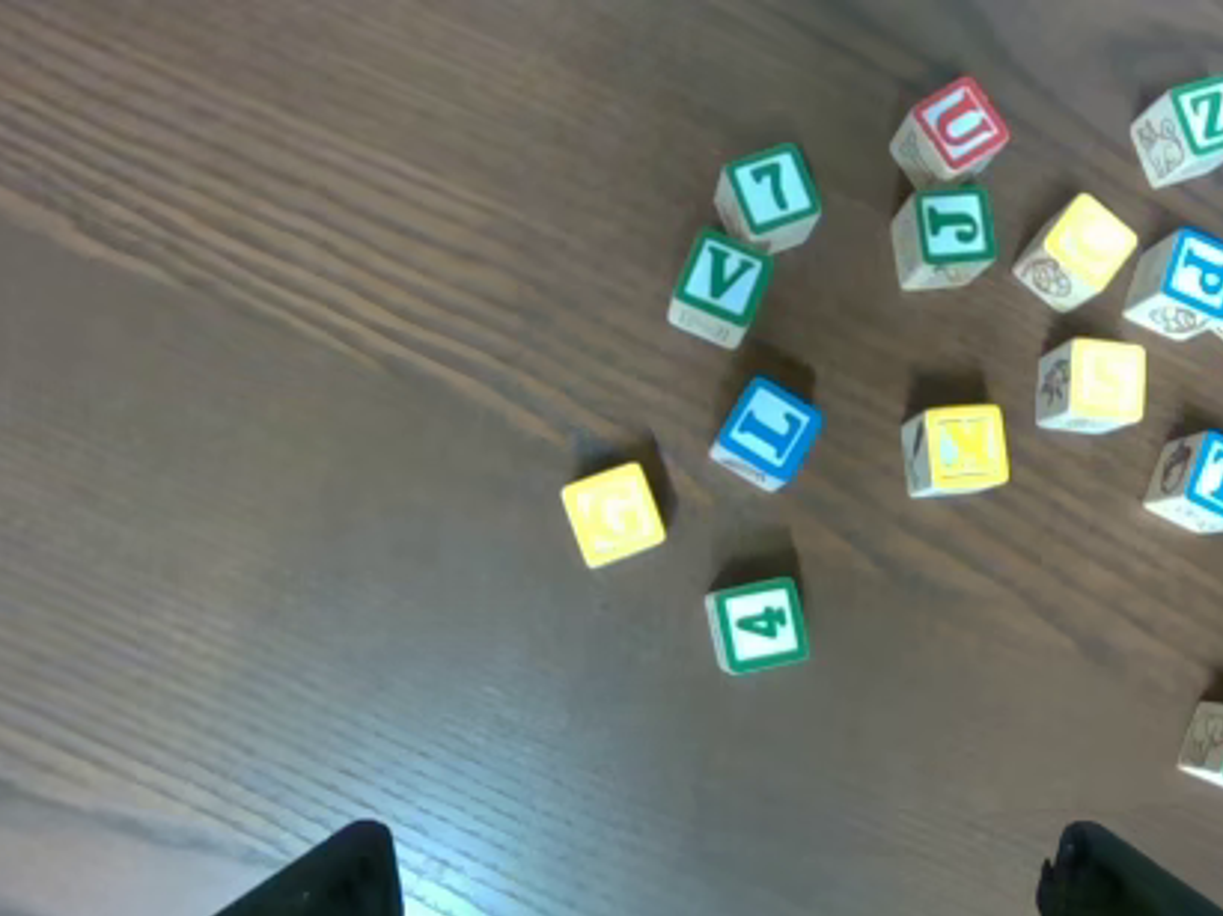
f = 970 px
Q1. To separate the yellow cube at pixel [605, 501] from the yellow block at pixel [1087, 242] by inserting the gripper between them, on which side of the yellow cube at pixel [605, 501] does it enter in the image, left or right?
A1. right

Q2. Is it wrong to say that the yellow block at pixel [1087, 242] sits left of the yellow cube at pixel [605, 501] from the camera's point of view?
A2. yes

